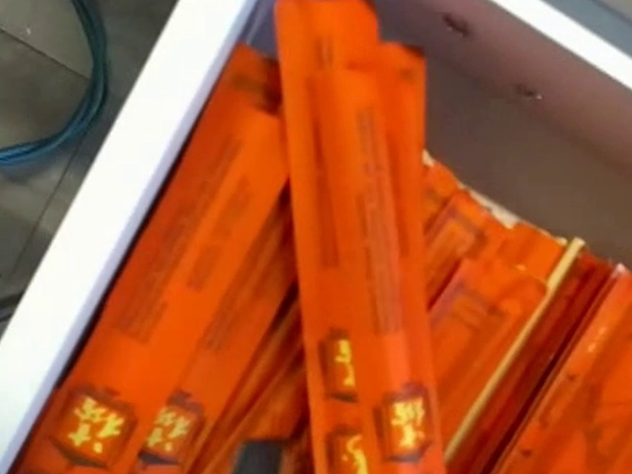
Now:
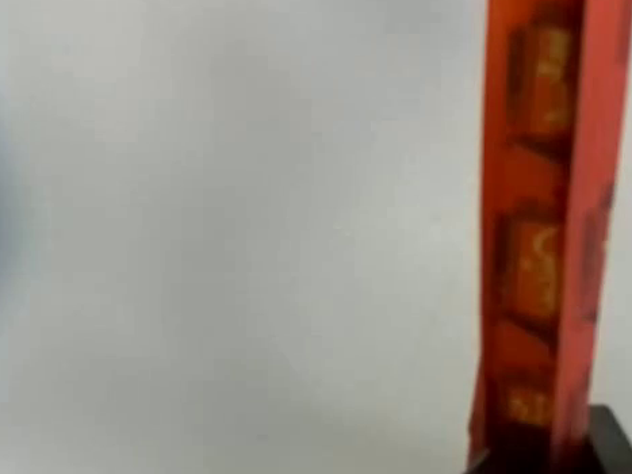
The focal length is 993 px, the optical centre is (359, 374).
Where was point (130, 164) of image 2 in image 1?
out of view
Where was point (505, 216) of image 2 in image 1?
moved
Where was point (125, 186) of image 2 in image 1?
out of view
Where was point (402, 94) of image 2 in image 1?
out of view
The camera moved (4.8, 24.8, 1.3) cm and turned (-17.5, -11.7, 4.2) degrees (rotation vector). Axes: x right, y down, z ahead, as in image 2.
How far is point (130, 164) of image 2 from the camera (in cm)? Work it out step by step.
In image 1: out of view, so can't triangulate
Depth by eye ≈ 28.2 cm
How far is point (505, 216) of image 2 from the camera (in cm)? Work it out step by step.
In image 1: it moved, so can't triangulate
Depth by eye ≈ 13.9 cm
